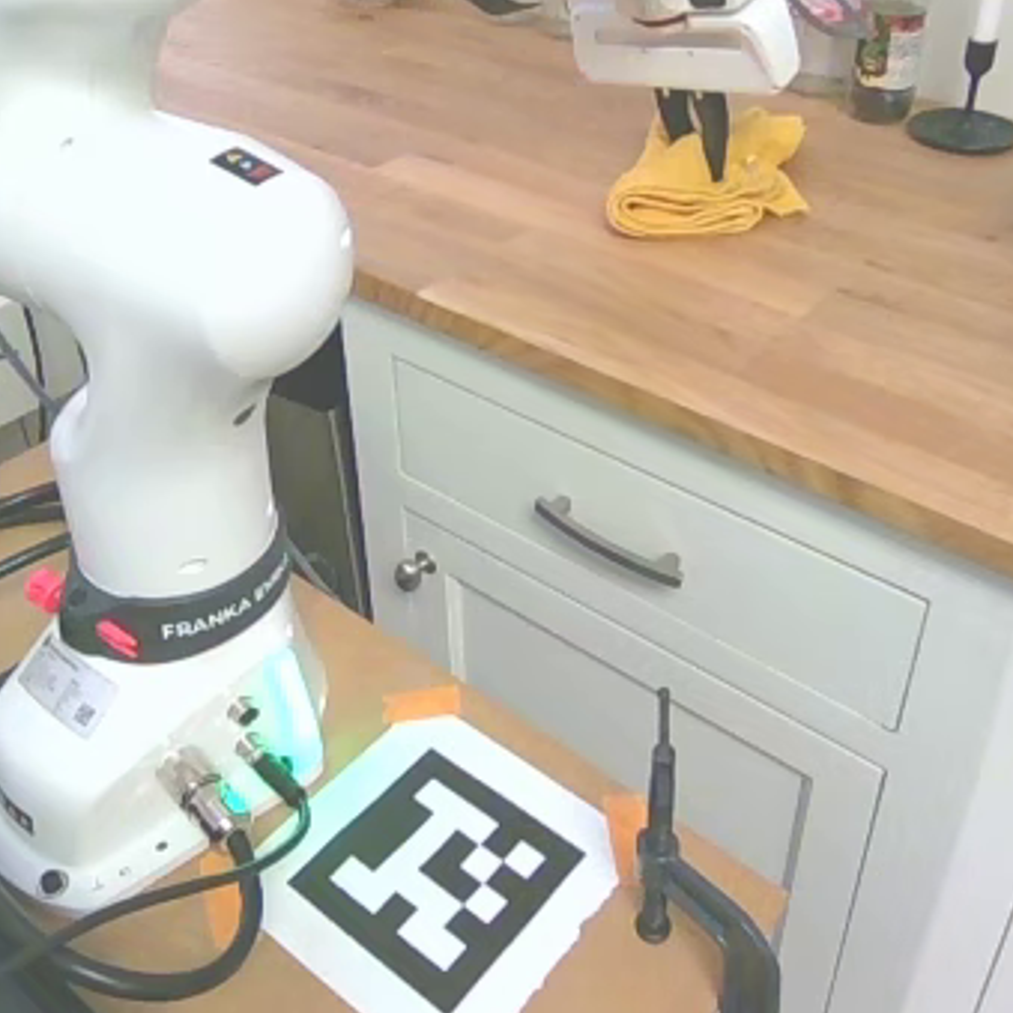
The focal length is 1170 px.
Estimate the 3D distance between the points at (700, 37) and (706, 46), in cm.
0.9
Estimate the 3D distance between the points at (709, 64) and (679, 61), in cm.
2.8
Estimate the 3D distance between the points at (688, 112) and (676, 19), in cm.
10.2
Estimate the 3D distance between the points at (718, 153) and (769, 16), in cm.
15.7
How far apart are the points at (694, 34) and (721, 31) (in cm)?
2.6
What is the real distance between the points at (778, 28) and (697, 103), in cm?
10.6
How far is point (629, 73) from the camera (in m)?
0.992
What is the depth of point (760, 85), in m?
0.914
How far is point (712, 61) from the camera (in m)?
0.929
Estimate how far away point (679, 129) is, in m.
1.008
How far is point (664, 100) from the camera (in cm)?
99.6
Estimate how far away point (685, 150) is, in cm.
102.0
